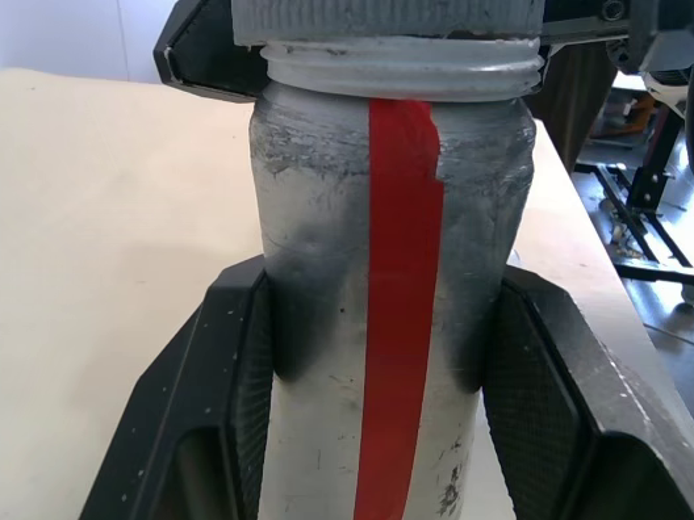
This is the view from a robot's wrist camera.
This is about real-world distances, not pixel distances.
Estimate the distance that separates the spot at pixel (398, 19) and the spot at pixel (477, 205). Tell me briefly. 2.6 centimetres
Guess how far the spot at pixel (383, 343) is from the lens. Tell me briefly. It's 7.7 centimetres away.
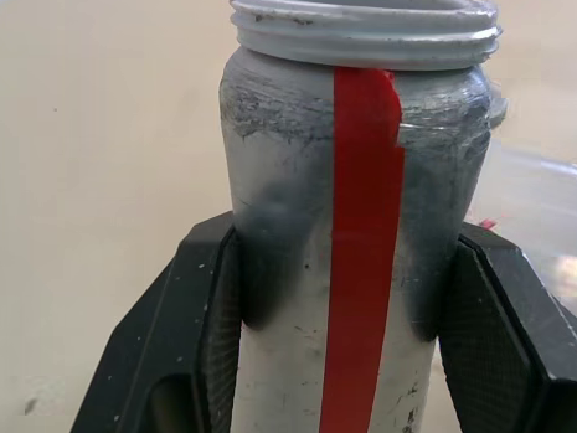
Estimate the distance that separates the spot at pixel (439, 36) and the spot at pixel (415, 346). Tell me briefly. 5.1 centimetres
Guess how far the spot at pixel (267, 376) is from the lens. Tell me briefly. It's 9.0 centimetres away.
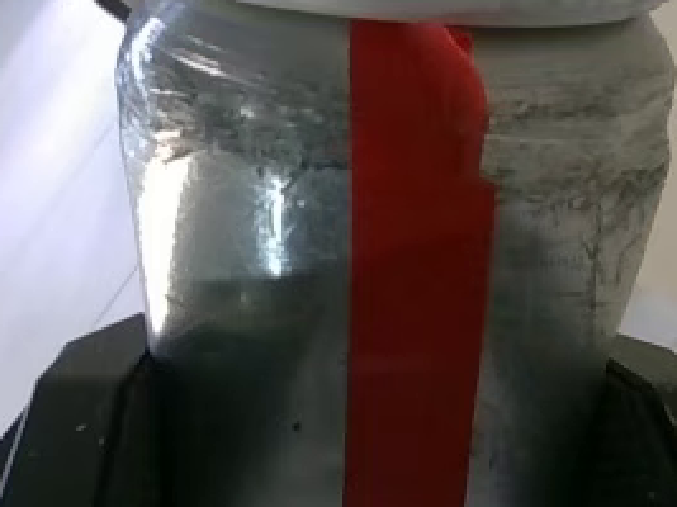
Estimate the distance that separates the spot at pixel (13, 480) and the spot at pixel (394, 356). Tell me briefly. 2.8 centimetres
Guess how far the spot at pixel (564, 396) is from the lens. Tell me briefly. It's 7.8 centimetres away.
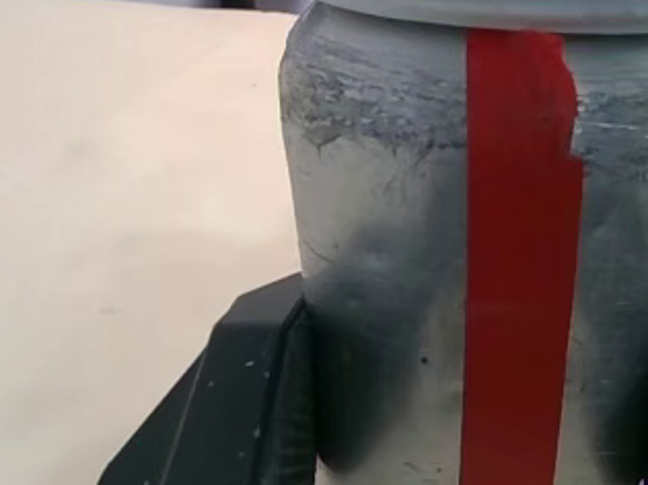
Estimate the distance that separates the spot at pixel (560, 286) and the spot at pixel (272, 455). Tell me briefly. 2.8 centimetres
Guess how far the spot at pixel (272, 455) is from the lens. Tell me briefly. It's 6.9 centimetres away.
